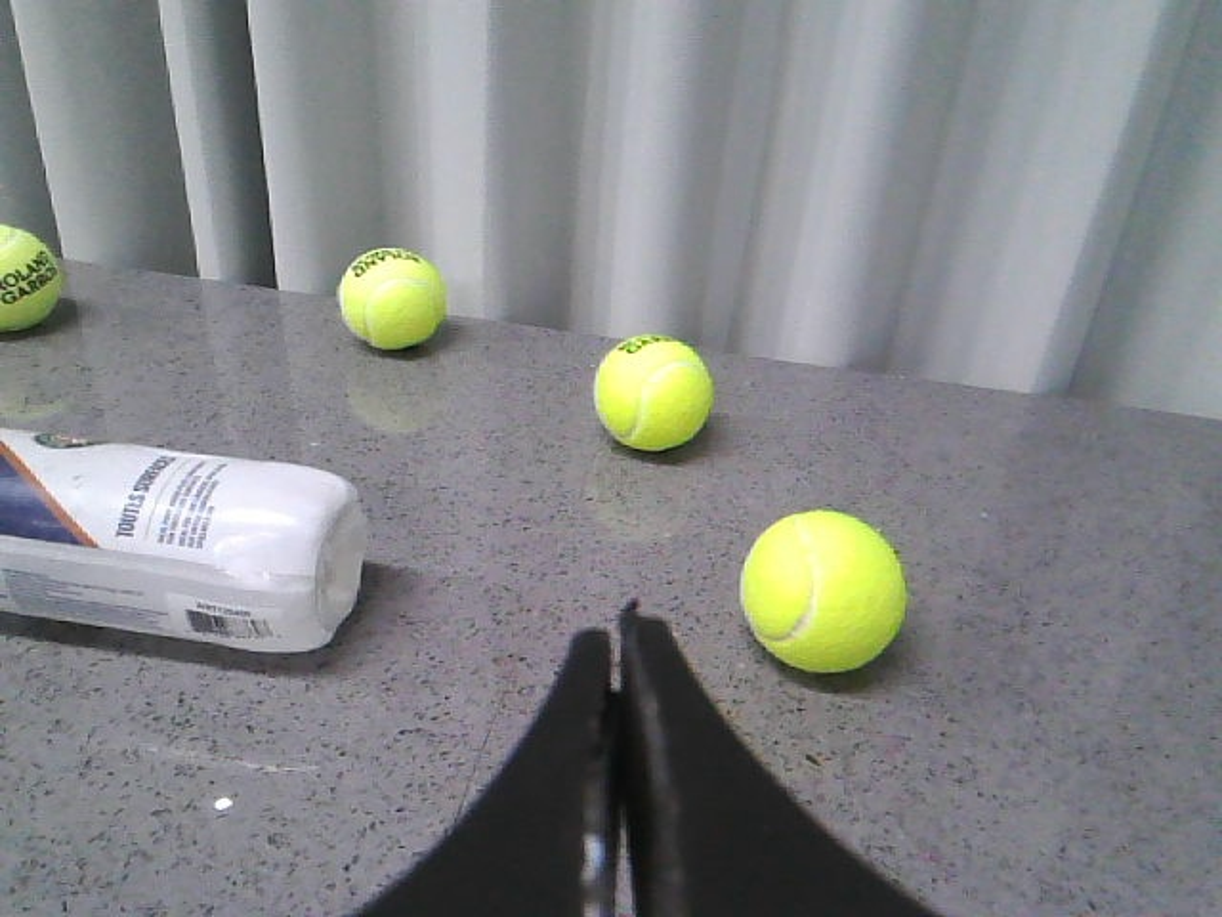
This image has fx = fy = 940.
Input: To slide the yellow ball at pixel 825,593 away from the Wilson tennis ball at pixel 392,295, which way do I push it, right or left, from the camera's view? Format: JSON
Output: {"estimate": "right"}
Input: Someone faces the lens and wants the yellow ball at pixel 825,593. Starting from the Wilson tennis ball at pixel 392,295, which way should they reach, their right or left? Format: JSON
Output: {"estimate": "left"}
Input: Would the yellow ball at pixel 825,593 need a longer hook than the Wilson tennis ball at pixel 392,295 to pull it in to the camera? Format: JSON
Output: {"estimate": "no"}
